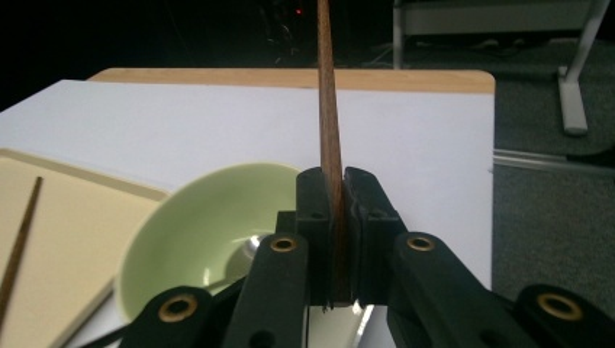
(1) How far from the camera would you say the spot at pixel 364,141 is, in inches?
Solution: Somewhere near 12.7 in.
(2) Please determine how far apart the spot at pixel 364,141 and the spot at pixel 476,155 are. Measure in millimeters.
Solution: The distance is about 103 mm.
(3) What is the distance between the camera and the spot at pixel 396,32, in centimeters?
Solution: Looks like 151.9 cm.
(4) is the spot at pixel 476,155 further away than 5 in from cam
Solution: Yes.
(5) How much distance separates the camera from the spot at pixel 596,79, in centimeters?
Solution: Approximately 141.5 cm.
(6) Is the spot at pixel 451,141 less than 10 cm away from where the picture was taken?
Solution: No.
